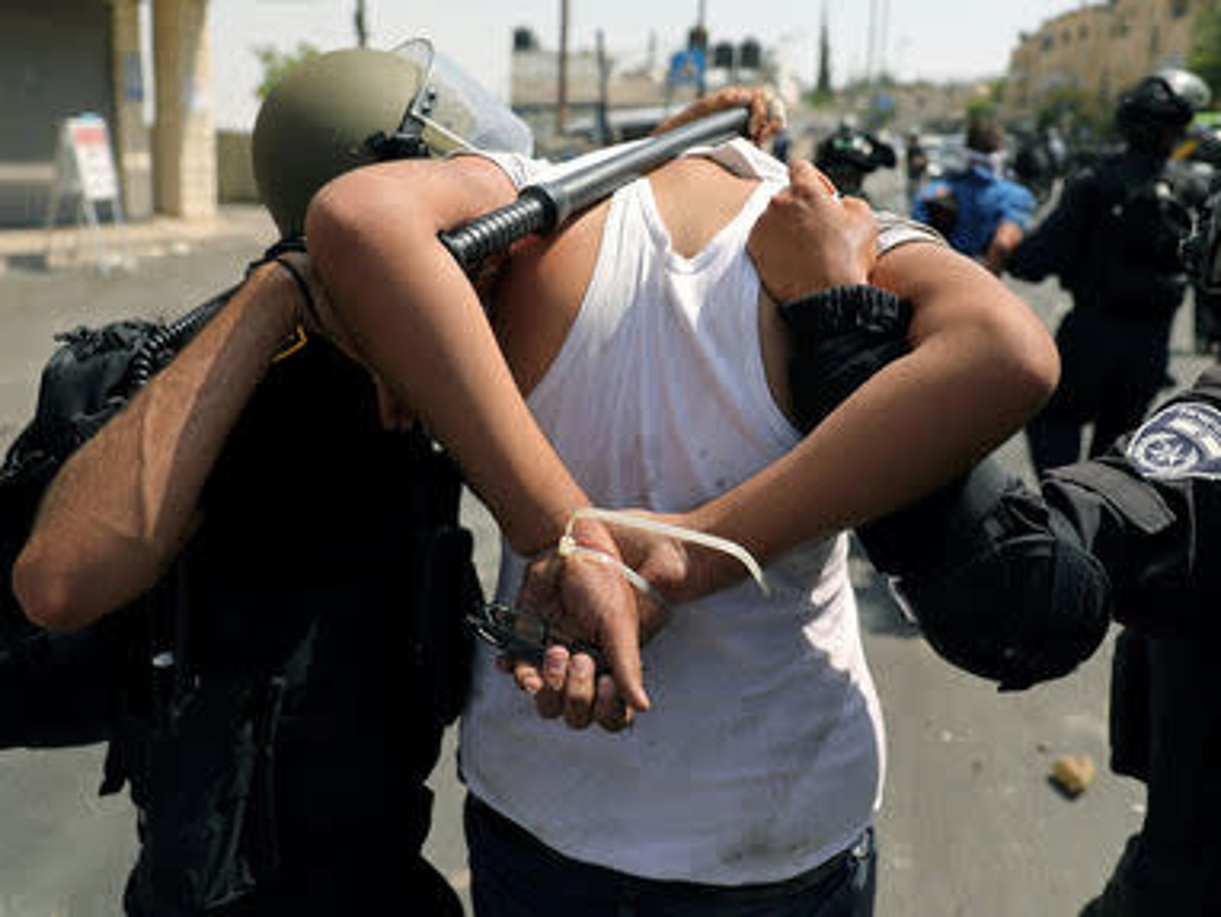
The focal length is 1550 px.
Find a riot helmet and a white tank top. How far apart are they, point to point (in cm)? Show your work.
Riot helmet: pixel (369, 123), depth ≈ 165.6 cm
White tank top: pixel (720, 656), depth ≈ 143.0 cm
Offset in the image plane ≈ 66.0 cm
Depth offset = 165.6 - 143.0 = 22.6 cm
Total distance = √(offset in the image plane² + depth offset²) = √(66.0² + 22.6²) = 69.8 cm
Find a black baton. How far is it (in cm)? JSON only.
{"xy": [580, 190], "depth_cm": 140.2}
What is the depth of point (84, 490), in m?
1.369
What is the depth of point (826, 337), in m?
1.326
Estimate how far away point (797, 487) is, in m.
1.311
